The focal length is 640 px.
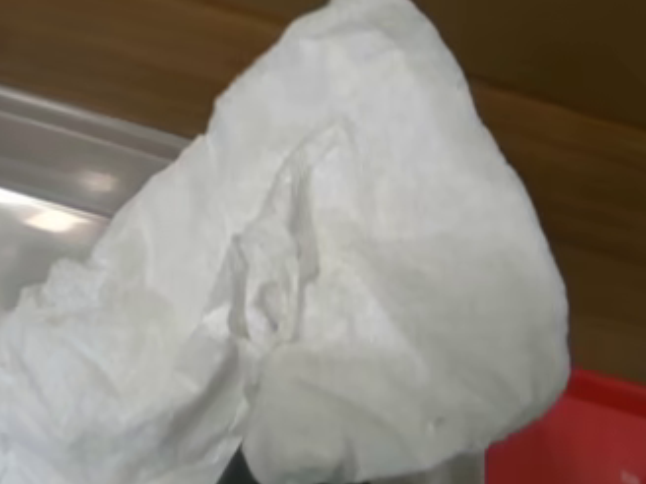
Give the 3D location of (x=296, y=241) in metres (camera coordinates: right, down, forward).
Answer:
(-0.004, 0.000, 0.088)

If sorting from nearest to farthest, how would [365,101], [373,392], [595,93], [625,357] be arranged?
[373,392]
[365,101]
[625,357]
[595,93]

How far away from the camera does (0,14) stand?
1.238 ft

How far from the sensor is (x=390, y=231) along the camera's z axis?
86mm

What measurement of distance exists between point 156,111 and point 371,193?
1.024 ft

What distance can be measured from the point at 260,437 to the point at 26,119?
245 mm

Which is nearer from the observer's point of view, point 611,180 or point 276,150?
point 276,150

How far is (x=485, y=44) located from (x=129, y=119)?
21.8cm

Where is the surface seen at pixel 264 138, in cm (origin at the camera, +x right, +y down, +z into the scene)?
(-0.9, -1.6, 9.8)

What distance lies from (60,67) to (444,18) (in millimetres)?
230

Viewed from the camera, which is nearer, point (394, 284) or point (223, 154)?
point (394, 284)

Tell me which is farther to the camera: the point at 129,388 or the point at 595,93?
the point at 595,93

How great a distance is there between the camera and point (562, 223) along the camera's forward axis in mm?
394

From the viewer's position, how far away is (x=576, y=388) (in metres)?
0.355

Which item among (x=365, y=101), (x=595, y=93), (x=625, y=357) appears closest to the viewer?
(x=365, y=101)

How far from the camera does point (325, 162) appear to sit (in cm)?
9.2

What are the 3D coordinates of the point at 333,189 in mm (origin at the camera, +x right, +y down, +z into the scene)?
(1, -7, 90)

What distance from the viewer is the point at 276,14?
0.401 metres

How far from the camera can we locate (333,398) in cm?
7.0

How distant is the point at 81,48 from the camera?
1.244 feet

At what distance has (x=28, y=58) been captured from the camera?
372 millimetres

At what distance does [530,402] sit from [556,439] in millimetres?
302
